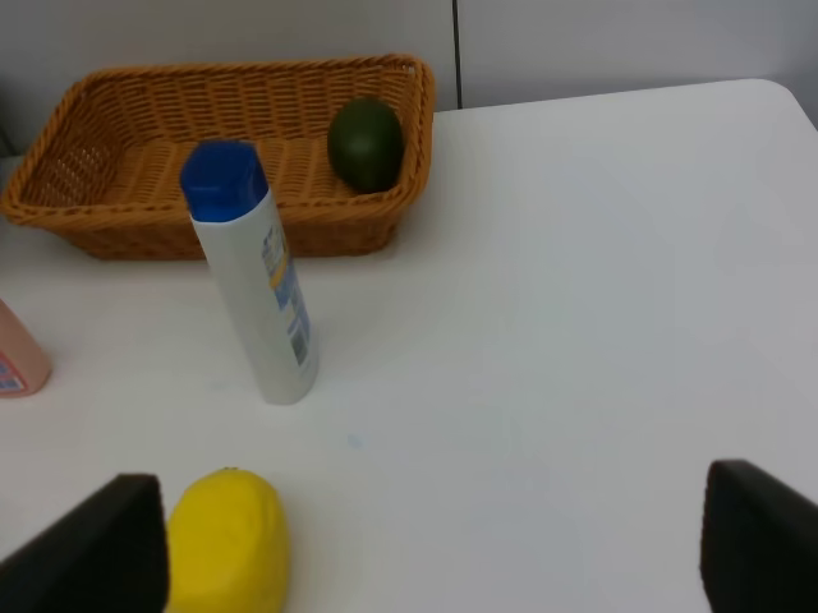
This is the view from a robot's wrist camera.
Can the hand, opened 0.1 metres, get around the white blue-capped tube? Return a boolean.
True
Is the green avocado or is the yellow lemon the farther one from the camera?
The green avocado.
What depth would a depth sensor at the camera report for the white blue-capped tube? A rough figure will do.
0.40 metres.
